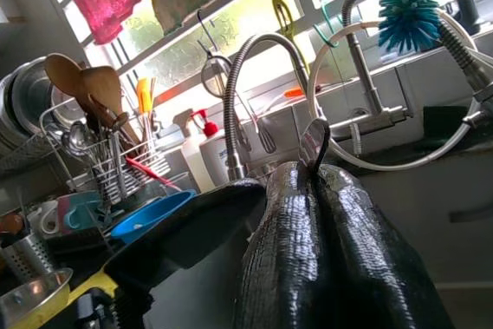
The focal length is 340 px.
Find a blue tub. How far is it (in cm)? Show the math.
Position in the image: (130, 229)
Endpoints: (117, 238), (182, 191)
Size in the image = sqrt((182 - 117)^2 + (238 - 191)^2) = 80 px
True size: about 15.1 cm
Distance from the camera = focal length * true size / size in the image = 340 * 15.1 / 80 = 64.2 cm
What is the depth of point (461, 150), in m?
0.463
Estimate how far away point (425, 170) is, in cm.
49.9
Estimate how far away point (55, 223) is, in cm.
77.4
